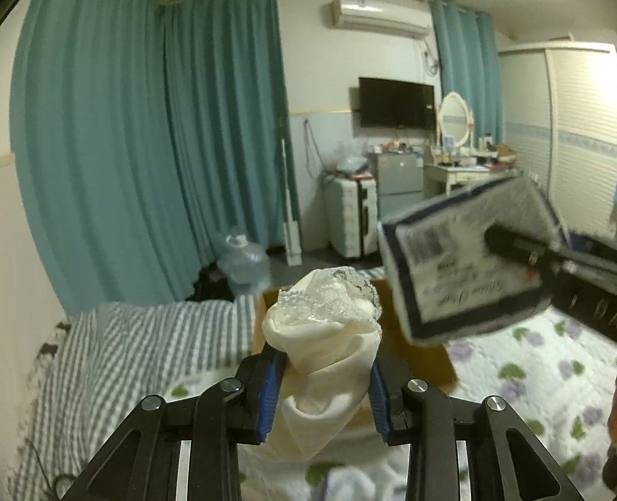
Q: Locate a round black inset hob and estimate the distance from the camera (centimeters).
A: This image doesn't seem to have a round black inset hob in it.
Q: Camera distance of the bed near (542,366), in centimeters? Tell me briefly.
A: Roughly 25.9 centimeters from the viewpoint.
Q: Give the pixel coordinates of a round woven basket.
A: I don't see a round woven basket.
